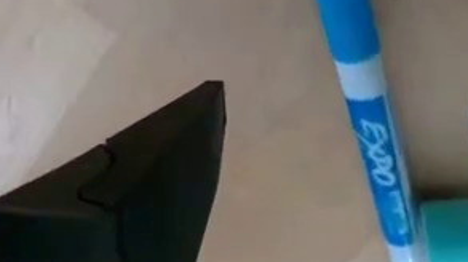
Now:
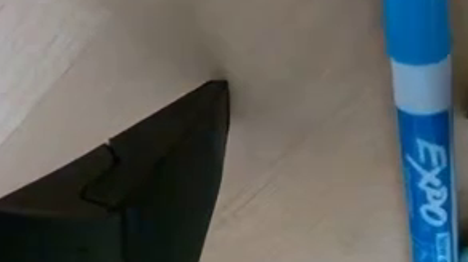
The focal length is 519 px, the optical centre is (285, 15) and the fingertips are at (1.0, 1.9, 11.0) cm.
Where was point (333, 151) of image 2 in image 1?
[304, 129]
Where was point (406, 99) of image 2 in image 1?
[349, 89]
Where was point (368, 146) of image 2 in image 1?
[331, 124]
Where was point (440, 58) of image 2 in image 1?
[371, 56]
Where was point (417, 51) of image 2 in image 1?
[351, 53]
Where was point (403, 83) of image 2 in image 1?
[345, 77]
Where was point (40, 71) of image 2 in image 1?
[70, 81]
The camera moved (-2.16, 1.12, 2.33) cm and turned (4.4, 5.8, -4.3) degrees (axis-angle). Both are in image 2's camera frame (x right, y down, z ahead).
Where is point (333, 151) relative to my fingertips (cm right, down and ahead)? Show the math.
Match in image 1: (304, 129)
Lens distortion: small
Without the rotation = (304, 129) rotated by (-4.4, -5.8, 4.3) degrees = (241, 171)
Parallax in x = 241 - 333 = -92 px
Pixels from centre = 241 - 285 = -44 px
Depth = (focal length × move right - pixels from centre × move ahead) / parallax = (519 × (-2.16) - (-44) × 2.33) / (-92) = (-1121.04 - (-102.52)) / (-92) = -1018.52 / (-92) = 11.1 cm
Right of the camera = (x - centre x) × depth / focal length = (333 - 285) × 11.1 / 519 = 1.0 cm
Down from the camera = (y - centre y) × depth / focal length = (151 - 15) × 11.1 / 519 = 2.9 cm
Offset = (right, down, depth) - fingertips = (1.0, 2.9, 11.1) - (1.0, 1.9, 11.0) = (0.0, 1.0, 0.1) cm
Would closing now pinch that exact spot? maybe
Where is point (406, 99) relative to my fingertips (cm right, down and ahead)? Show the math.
Match in image 1: (349, 89)
Lens distortion: small
Without the rotation = (349, 89) rotated by (-4.4, -5.8, 4.3) degrees = (289, 132)
Parallax in x = 289 - 406 = -117 px
Pixels from centre = 289 - 285 = 4 px
Depth = (focal length × move right - pixels from centre × move ahead) / parallax = (519 × (-2.16) - 4 × 2.33) / (-117) = (-1121.04 - 9.32) / (-117) = -1130.36 / (-117) = 9.7 cm
Right of the camera = (x - centre x) × depth / focal length = (406 - 285) × 9.7 / 519 = 2.3 cm
Down from the camera = (y - centre y) × depth / focal length = (99 - 15) × 9.7 / 519 = 1.6 cm
Offset = (right, down, depth) - fingertips = (2.3, 1.6, 9.7) - (1.0, 1.9, 11.0) = (1.3, -0.3, -1.3) cm
Would closing now pinch that exact spot? yes
